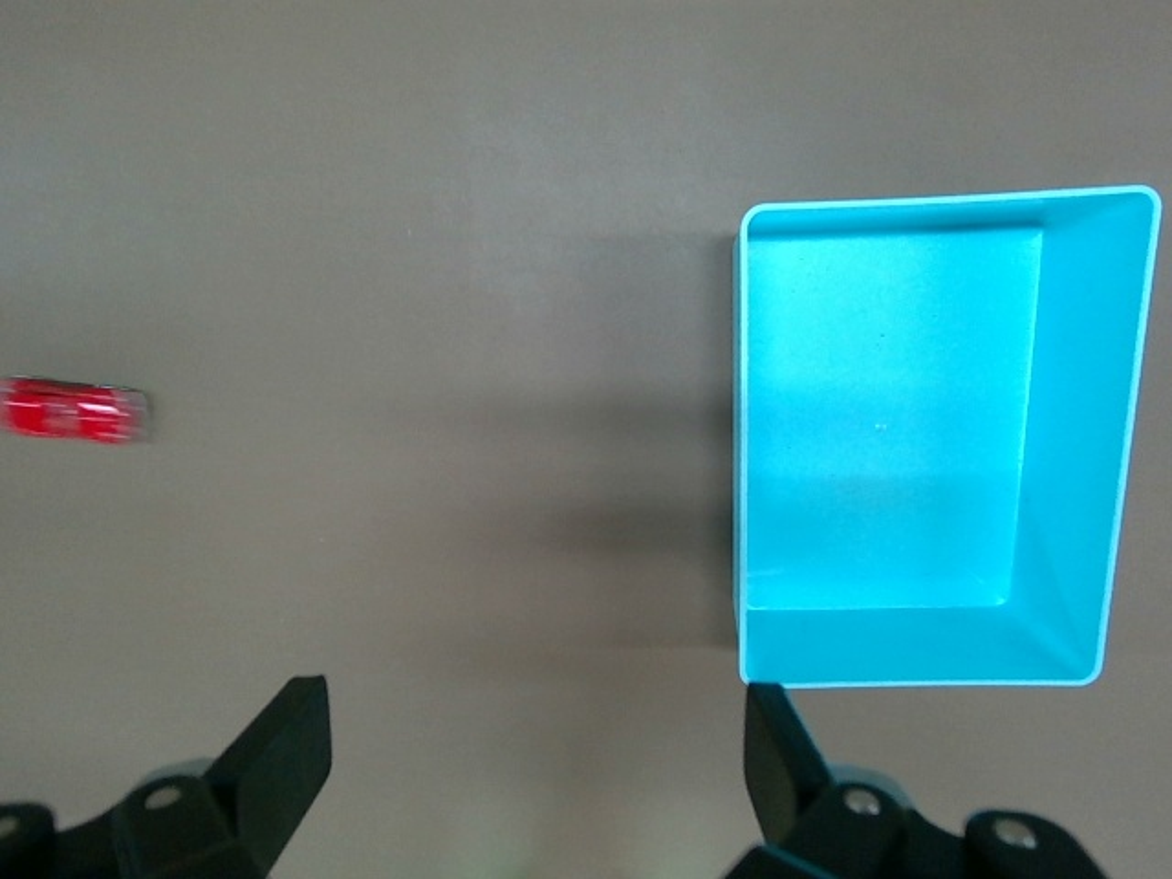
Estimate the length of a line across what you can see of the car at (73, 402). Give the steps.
Actual span ~ 4.3 cm
Edges: (70, 436), (75, 383)
Span in pixels = sqrt((75 - 70)**2 + (436 - 383)**2) = 53 px
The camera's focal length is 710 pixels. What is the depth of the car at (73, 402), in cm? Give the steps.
Depth = focal length * actual span / span in pixels = 710 * 4.3 / 53 = 57.6 cm
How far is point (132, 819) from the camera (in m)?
0.10
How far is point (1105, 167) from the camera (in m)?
0.49
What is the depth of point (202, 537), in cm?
59.9
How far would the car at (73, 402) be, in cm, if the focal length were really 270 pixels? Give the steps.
Depth = focal length * actual span / span in pixels = 270 * 4.3 / 53 = 21.9 cm
